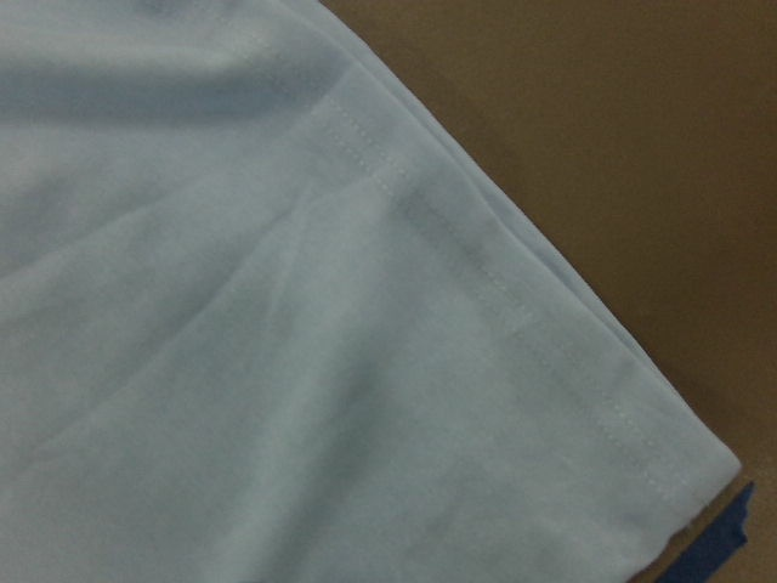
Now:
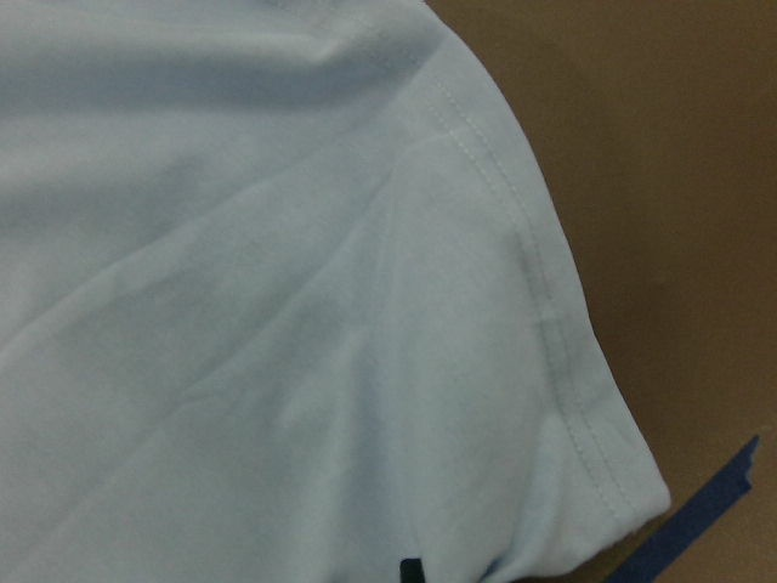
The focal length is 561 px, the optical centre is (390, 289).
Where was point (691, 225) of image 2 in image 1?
[658, 257]
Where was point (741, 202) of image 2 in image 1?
[711, 232]
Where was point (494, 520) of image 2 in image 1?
out of view
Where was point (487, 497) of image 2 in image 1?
[439, 562]
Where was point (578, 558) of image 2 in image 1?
out of view
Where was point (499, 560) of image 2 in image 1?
out of view
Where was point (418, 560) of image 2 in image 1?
out of view
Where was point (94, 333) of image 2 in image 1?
out of view
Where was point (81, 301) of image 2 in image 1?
out of view
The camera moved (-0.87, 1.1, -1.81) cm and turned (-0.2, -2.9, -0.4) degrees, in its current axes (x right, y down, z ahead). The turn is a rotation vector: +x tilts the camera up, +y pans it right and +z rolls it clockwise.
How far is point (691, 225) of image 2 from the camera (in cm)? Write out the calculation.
In image 1: (658, 257)
Lens distortion: small
Without the rotation = (658, 257) rotated by (0.2, 2.9, 0.4) degrees = (694, 256)
Shift in y = 256 - 225 = 31 px
Pixels from centre = 256 - 289 = -33 px
Depth = (focal length * move down - pixels from centre * move ahead) / shift = (561 * 1.1 - (-33) * (-1.81)) / 31 = (617.1 - 59.73) / 31 = 557.37 / 31 = 18.0 cm
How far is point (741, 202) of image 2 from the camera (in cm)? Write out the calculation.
In image 1: (711, 232)
Lens distortion: small
Without the rotation = (711, 232) rotated by (0.2, 2.9, 0.4) degrees = (750, 231)
Shift in y = 231 - 202 = 29 px
Pixels from centre = 231 - 289 = -58 px
Depth = (focal length * move down - pixels from centre * move ahead) / shift = (561 * 1.1 - (-58) * (-1.81)) / 29 = (617.1 - 104.98) / 29 = 512.12 / 29 = 17.7 cm
